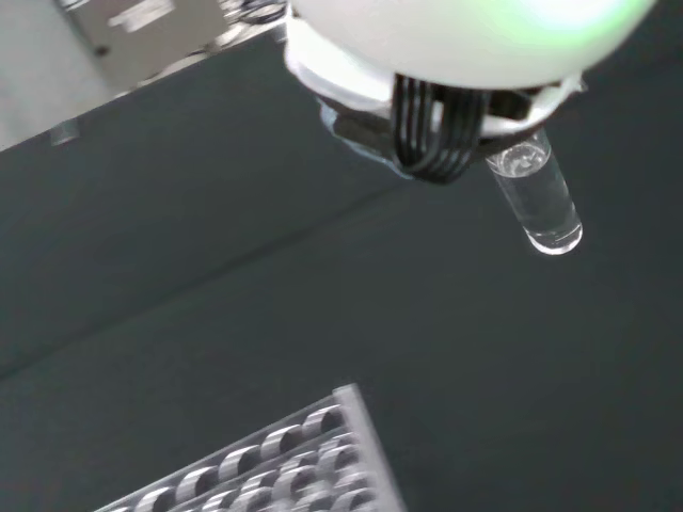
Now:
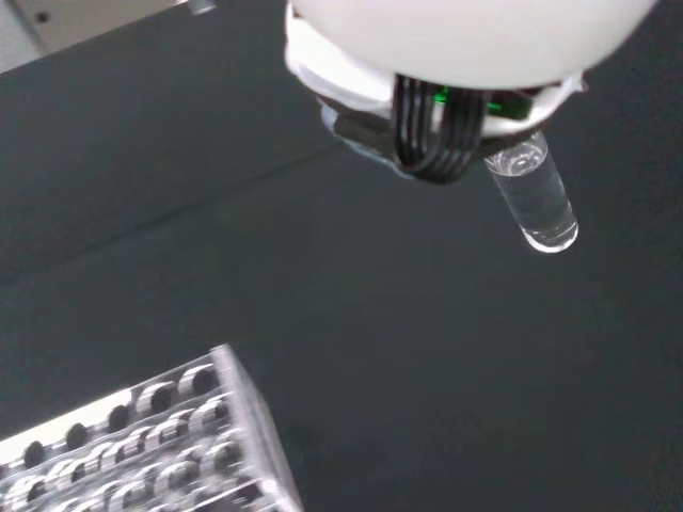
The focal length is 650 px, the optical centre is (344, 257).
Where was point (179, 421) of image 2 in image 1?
[306, 466]
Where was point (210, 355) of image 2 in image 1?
[333, 397]
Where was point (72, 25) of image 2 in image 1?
[130, 57]
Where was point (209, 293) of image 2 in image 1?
[310, 329]
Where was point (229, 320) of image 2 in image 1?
[333, 356]
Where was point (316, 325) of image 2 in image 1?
[423, 361]
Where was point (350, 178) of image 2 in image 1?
[443, 208]
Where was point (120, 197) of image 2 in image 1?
[212, 233]
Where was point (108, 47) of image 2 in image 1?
[186, 83]
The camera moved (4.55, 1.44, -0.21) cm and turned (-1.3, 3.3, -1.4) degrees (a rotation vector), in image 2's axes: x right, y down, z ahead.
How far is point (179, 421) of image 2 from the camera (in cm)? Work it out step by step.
Match in image 1: (306, 466)
Lens distortion: small
Corrected for the turn = (306, 466) rotated by (1.3, -3.3, 1.4) degrees = (264, 449)
Parallax in x = 264 - 179 = 85 px
Pixels from centre = 264 - 344 = -80 px
Depth = (focal length · move right - pixels from centre · move ahead) / parallax = (650 · 4.55 - (-80) · (-0.21)) / 85 = (2957.5 - 16.8) / 85 = 2940.7 / 85 = 34.6 cm
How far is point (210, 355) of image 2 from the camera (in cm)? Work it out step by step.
Match in image 1: (333, 397)
Lens distortion: small
Corrected for the turn = (333, 397) rotated by (1.3, -3.3, 1.4) degrees = (292, 381)
Parallax in x = 292 - 210 = 82 px
Pixels from centre = 292 - 344 = -52 px
Depth = (focal length · move right - pixels from centre · move ahead) / parallax = (650 · 4.55 - (-52) · (-0.21)) / 82 = (2957.5 - 10.92) / 82 = 2946.58 / 82 = 35.9 cm
